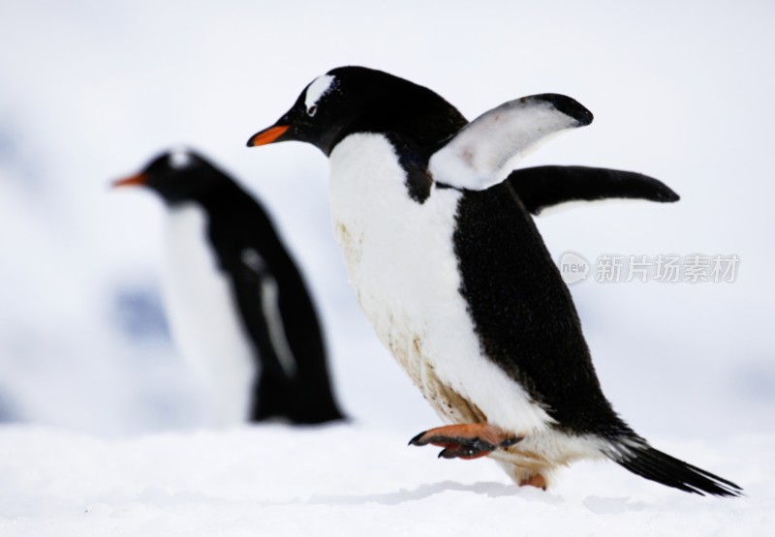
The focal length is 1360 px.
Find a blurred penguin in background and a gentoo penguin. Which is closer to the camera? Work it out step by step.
Blurred penguin in background: at (236, 298), depth ≈ 276.6 cm
Gentoo penguin: at (469, 272), depth ≈ 138.3 cm
Depths: 138.3 < 276.6
Answer: gentoo penguin
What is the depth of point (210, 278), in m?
2.80
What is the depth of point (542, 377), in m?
1.39
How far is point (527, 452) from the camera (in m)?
1.43
